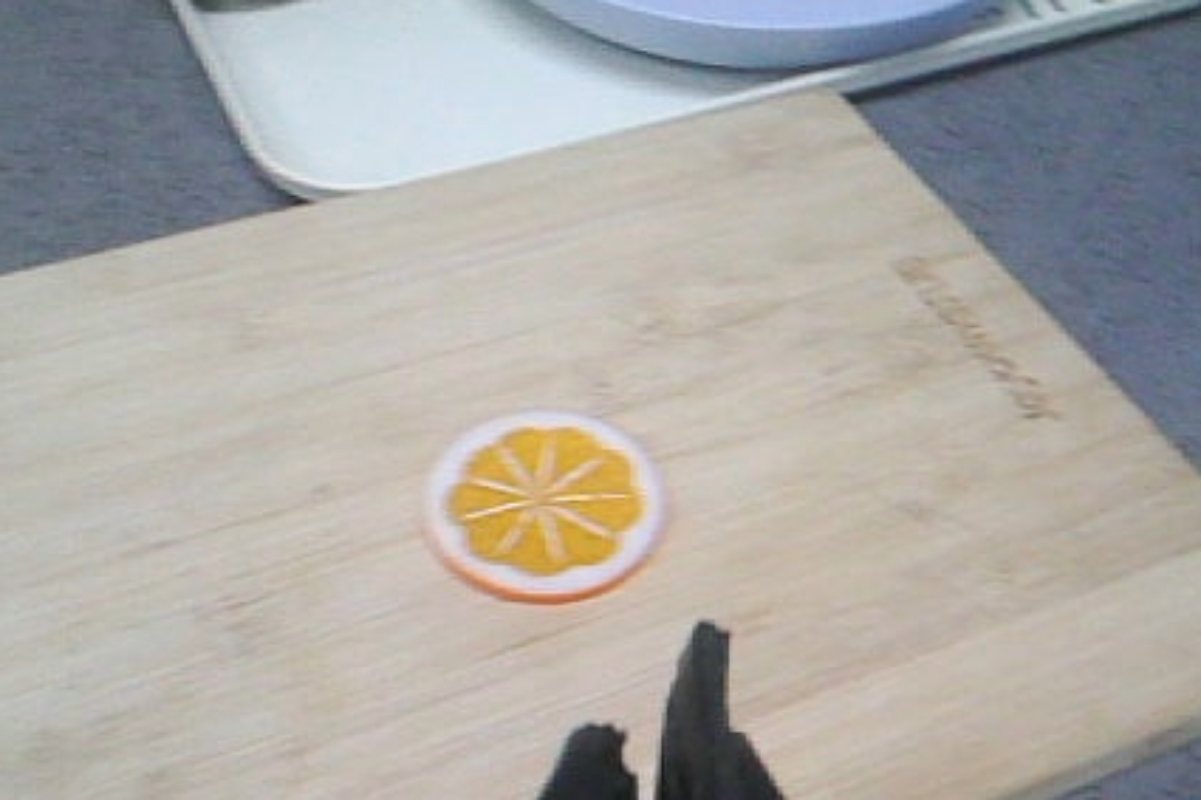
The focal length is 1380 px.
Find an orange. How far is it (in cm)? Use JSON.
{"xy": [541, 498], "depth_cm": 33.3}
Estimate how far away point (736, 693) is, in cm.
30.5
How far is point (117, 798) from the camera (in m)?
0.280
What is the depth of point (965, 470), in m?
0.350
